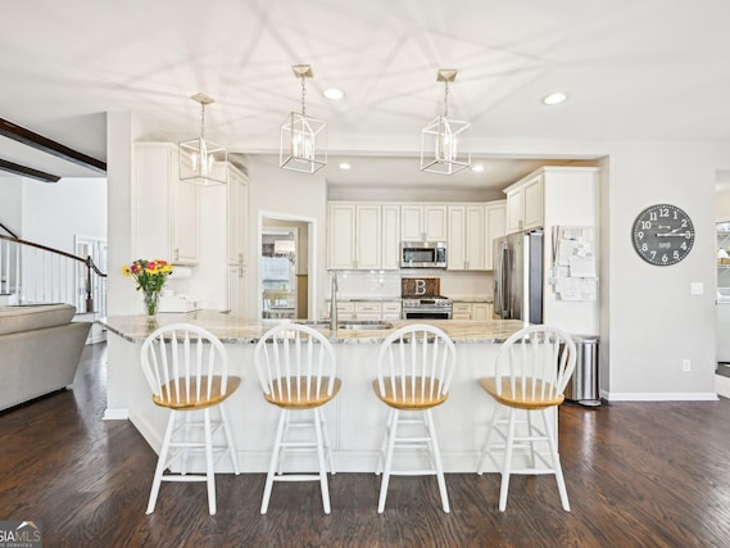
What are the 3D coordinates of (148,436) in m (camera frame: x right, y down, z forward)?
(-1.55, 1.17, 2.86)

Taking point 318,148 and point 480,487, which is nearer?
point 480,487

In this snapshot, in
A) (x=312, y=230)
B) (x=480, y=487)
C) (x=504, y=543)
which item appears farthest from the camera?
(x=312, y=230)

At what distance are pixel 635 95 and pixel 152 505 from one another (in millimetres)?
4049

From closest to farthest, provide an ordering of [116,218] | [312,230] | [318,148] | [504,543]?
[504,543], [116,218], [318,148], [312,230]

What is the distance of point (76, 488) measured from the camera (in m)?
2.27

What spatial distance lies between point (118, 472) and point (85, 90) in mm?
2646

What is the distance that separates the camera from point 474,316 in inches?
227

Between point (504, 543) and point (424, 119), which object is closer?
point (504, 543)

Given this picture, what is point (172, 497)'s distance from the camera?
218cm

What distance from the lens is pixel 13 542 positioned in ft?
6.18

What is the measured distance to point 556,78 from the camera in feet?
8.62

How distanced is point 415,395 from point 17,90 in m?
3.55

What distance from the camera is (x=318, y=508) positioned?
2076 mm

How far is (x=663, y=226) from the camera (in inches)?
151

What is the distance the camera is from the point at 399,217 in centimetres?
595

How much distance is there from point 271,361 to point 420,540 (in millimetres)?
1258

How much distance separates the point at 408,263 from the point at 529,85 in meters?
3.44

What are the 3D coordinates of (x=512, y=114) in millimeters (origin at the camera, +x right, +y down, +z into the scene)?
(1213, -1307, 3234)

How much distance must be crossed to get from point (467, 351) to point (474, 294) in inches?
154

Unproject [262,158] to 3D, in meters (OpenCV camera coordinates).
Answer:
(-1.21, -1.37, 4.71)

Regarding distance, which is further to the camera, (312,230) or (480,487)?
(312,230)

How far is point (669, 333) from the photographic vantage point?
3.83 m
